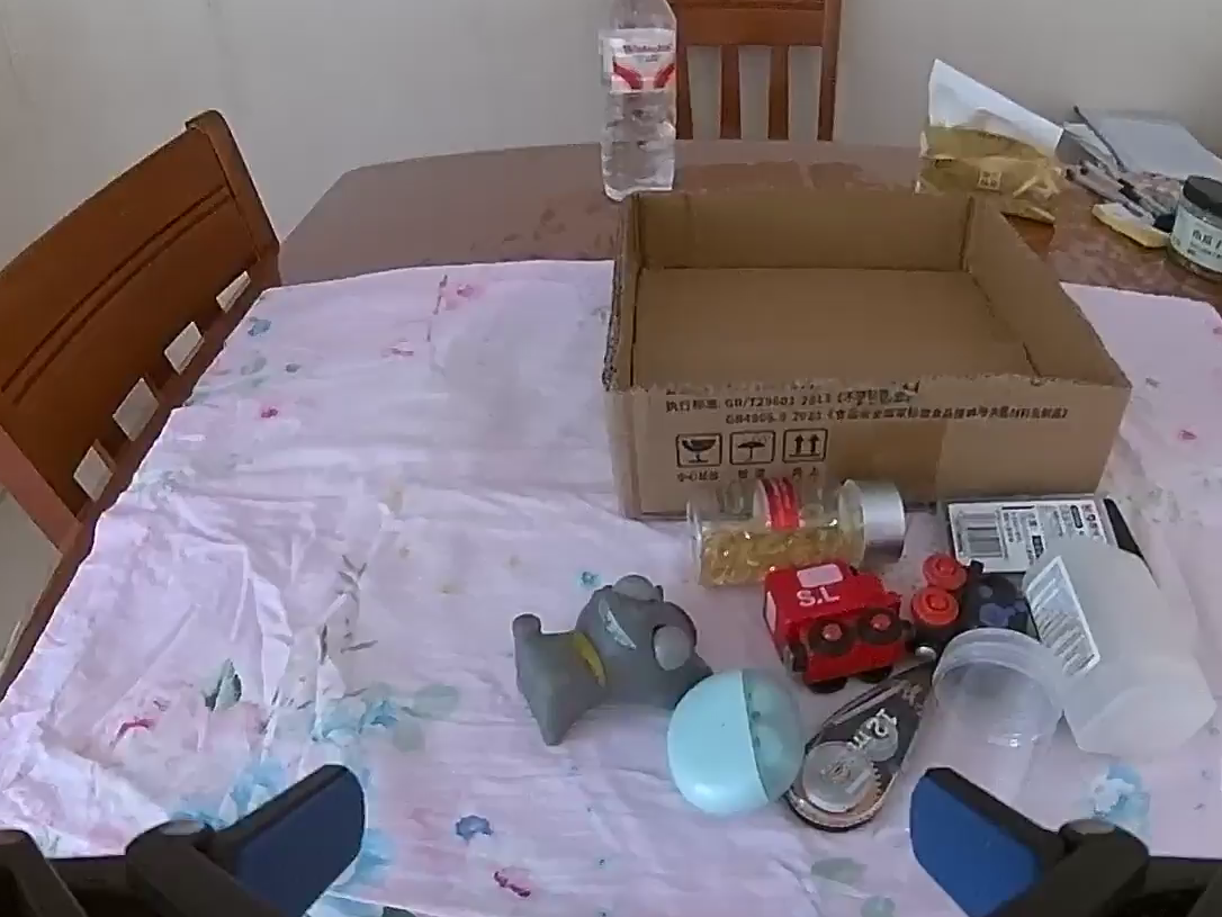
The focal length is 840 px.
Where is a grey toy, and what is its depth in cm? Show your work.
Position in the image: (632, 645)
Edges: (520, 691), (693, 626)
Size in pixels = sqrt((693 - 520)^2 + (691 - 626)^2) = 185 px
Physical size ≈ 7.1 cm
Distance = focal length * physical size / size in pixels = 840 * 7.1 / 185 = 32.2 cm
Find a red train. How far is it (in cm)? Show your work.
Position in the image: (832, 619)
Edges: (773, 638), (899, 608)
Size in pixels = sqrt((899 - 773)^2 + (638 - 608)^2) = 130 px
Physical size ≈ 5.3 cm
Distance = focal length * physical size / size in pixels = 840 * 5.3 / 130 = 34.2 cm
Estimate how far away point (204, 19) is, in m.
1.155
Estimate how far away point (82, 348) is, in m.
0.519
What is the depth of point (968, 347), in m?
0.478
